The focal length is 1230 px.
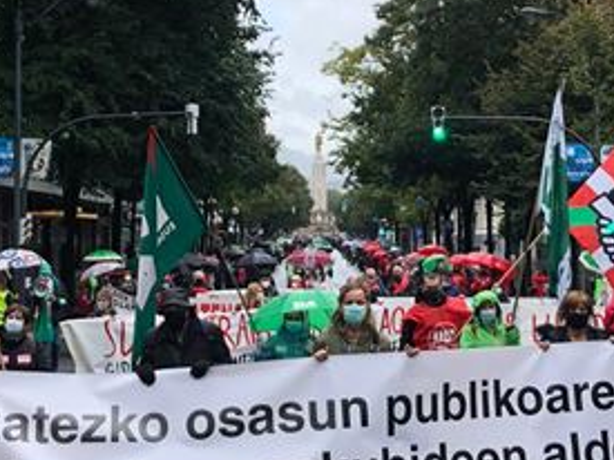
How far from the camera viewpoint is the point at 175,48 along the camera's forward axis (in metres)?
36.4

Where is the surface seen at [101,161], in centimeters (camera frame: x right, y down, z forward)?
(-585, -195, 3528)

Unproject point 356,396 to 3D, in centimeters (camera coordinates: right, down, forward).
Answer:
(27, 91, 674)

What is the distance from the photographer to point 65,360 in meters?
20.0

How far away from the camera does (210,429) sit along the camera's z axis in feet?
21.6

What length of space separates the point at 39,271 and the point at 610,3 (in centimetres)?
1903

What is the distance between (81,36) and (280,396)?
29.8 meters

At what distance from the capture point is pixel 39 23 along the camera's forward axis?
34326 millimetres

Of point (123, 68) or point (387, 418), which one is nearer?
point (387, 418)

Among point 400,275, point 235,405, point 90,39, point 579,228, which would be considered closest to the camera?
point 235,405

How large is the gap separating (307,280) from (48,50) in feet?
42.2

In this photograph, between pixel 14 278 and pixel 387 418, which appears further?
pixel 14 278

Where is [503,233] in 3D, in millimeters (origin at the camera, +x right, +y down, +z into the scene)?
(8464, 144, 52825)

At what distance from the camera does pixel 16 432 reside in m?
6.44

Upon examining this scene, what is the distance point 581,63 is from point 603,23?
112cm

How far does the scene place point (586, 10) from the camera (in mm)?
32996

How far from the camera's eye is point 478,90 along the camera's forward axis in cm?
4505

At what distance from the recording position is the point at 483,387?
270 inches

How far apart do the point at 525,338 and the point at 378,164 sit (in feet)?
132

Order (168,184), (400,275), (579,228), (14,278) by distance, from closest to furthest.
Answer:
(168,184) < (579,228) < (14,278) < (400,275)

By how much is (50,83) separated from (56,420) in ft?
93.4

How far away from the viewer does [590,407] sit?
271 inches

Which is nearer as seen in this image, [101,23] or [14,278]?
[14,278]
